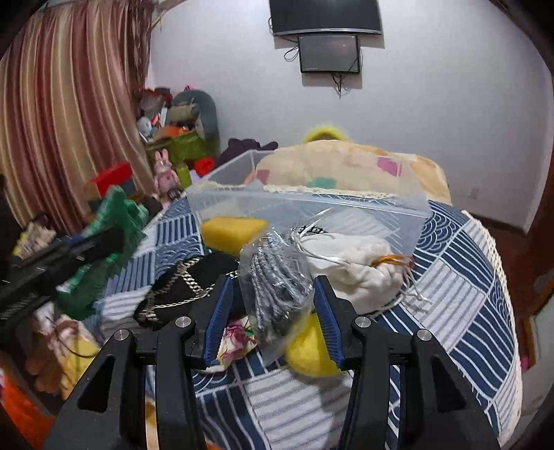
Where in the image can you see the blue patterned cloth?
[460, 276]

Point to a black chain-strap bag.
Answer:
[194,284]

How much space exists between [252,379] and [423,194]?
8.48 inches

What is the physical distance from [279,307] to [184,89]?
2095 mm

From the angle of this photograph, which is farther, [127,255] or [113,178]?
[113,178]

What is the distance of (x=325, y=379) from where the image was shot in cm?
11.8

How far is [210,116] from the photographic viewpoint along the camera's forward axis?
4.953 feet

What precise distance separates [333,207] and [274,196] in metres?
0.054

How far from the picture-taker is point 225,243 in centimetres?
19.6

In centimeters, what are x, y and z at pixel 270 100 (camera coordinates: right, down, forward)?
(-0.2, -96.2, 139.3)

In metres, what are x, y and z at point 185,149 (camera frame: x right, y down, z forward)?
(-0.648, -0.613, 1.459)

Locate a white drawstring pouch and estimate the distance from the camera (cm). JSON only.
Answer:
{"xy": [357, 266], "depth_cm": 12.5}

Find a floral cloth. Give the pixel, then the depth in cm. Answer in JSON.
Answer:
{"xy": [235, 339], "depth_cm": 13.6}

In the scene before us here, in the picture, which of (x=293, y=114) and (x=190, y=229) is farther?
(x=293, y=114)

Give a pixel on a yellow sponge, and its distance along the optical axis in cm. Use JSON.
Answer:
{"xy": [234, 232], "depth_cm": 18.8}

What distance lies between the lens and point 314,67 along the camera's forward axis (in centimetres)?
107.3

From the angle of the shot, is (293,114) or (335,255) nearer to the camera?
(335,255)

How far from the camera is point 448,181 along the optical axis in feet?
3.868

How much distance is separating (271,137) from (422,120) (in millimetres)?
1156

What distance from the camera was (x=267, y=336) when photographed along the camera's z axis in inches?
4.28

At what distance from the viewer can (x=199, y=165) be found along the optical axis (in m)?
1.122

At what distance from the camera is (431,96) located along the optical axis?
0.902 meters
